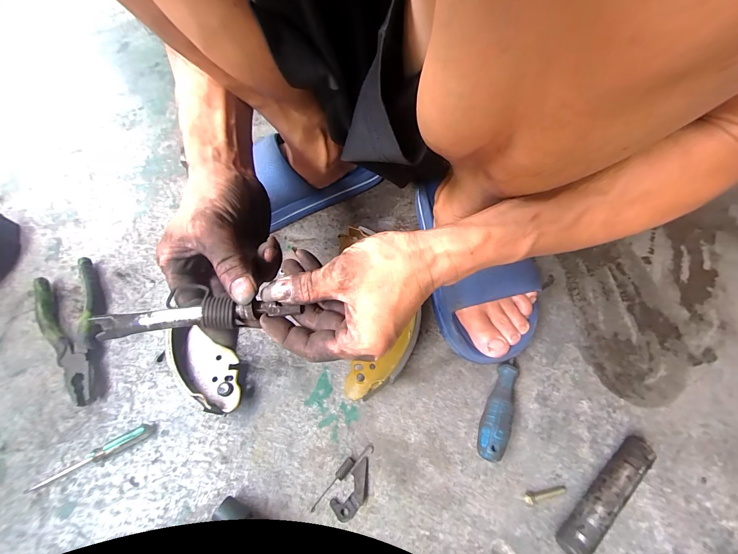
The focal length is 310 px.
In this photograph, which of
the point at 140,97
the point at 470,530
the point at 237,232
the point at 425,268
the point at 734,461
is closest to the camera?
the point at 425,268

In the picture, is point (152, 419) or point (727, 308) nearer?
point (152, 419)

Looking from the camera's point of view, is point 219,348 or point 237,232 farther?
point 219,348

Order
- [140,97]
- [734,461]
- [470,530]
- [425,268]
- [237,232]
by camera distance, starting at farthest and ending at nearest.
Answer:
[140,97] > [734,461] > [470,530] > [237,232] > [425,268]

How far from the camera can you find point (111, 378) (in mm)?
350

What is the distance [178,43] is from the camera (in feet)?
0.727

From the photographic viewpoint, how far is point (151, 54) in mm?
689

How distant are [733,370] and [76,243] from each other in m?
0.858

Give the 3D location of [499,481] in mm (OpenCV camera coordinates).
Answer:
(126, 198, 302)

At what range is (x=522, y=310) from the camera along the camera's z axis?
350mm

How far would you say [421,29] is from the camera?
0.172 meters

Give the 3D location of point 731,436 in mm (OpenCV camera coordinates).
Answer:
(376, 166, 323)

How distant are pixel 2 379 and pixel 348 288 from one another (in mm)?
442

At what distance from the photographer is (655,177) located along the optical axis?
0.202 m

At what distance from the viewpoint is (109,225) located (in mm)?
464

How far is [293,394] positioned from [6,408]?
312mm

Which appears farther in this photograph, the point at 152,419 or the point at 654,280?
the point at 654,280

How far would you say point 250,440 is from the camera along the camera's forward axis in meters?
0.321

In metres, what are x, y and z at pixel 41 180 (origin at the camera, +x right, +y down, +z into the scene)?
(-0.564, -0.166, 0.536)

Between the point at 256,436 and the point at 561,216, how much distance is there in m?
0.341

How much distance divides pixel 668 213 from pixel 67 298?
2.055 ft

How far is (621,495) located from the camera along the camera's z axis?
277mm

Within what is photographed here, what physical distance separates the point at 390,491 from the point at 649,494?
247 mm
